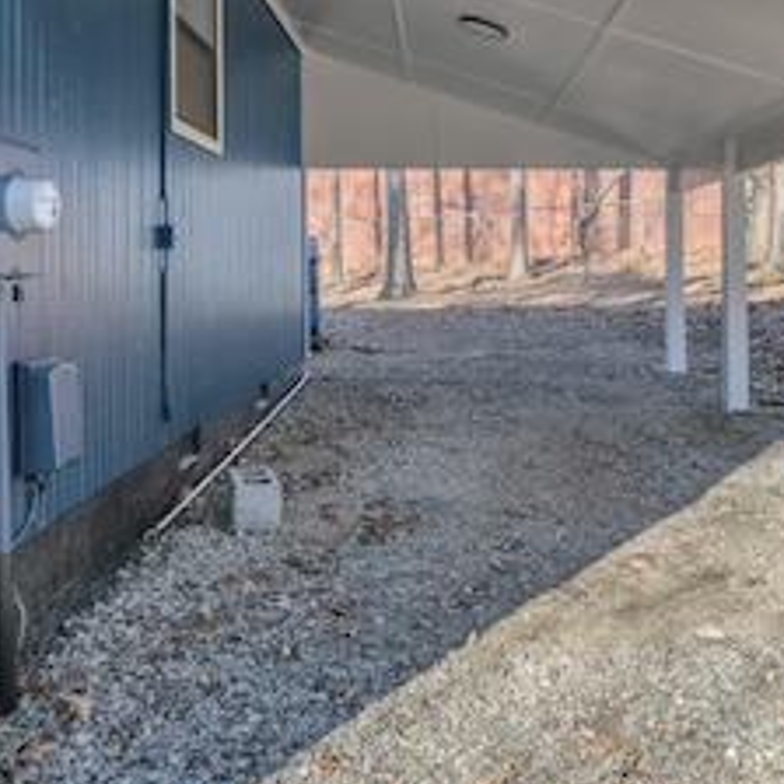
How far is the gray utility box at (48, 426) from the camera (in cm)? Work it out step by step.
Opposite edges: (47, 360), (50, 477)
Physical size: about 36.2 cm
Size in pixels = sqrt((50 - 47)^2 + (477 - 360)^2) = 117 px
Focal length: about 1080 px
Distance from the camera = focal length * physical size / size in pixels = 1080 * 36.2 / 117 = 334.2 cm
